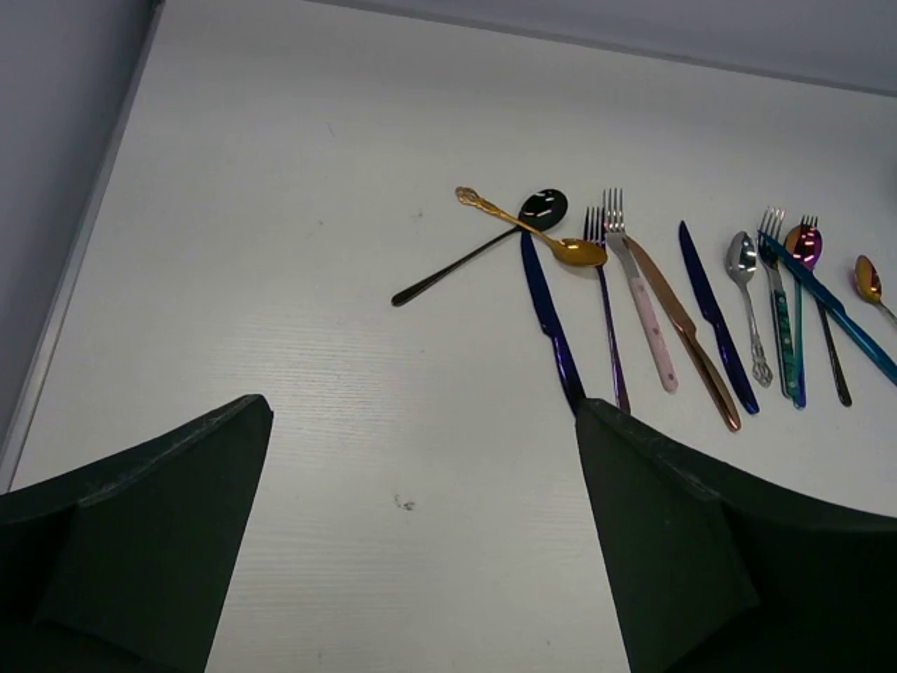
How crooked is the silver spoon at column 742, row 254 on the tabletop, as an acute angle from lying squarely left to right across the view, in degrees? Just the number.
87
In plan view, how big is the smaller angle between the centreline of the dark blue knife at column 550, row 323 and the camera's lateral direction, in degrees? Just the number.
76
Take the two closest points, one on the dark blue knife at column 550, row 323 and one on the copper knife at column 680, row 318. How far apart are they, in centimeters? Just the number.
9.6
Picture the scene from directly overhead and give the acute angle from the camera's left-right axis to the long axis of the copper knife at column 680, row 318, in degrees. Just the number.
67
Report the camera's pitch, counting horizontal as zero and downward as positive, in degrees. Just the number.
64
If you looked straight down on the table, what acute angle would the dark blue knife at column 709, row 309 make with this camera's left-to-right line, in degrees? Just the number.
79
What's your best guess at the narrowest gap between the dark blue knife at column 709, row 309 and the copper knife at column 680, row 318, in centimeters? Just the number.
1.1
